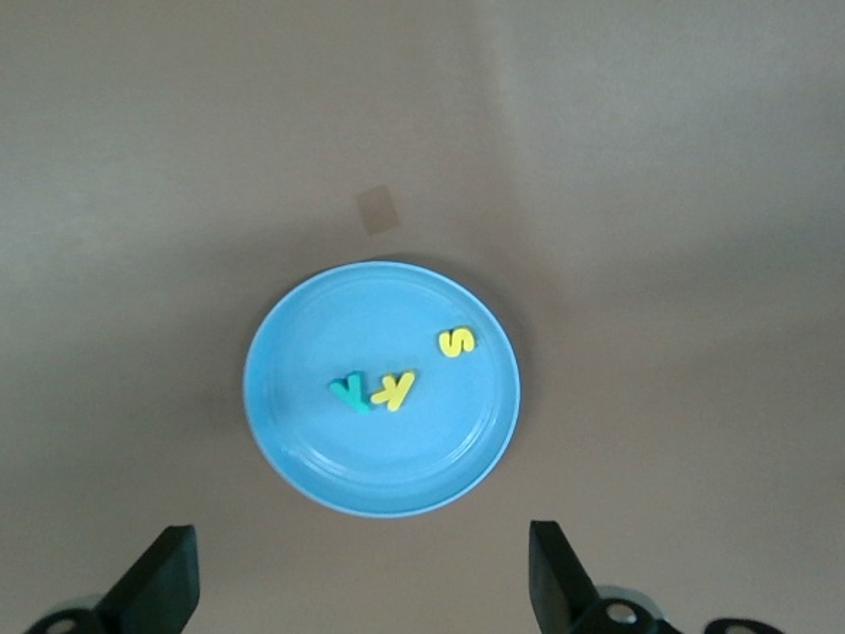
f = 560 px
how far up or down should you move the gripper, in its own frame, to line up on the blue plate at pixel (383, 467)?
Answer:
down 7.6 centimetres
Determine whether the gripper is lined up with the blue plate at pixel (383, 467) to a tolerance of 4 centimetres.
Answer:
no
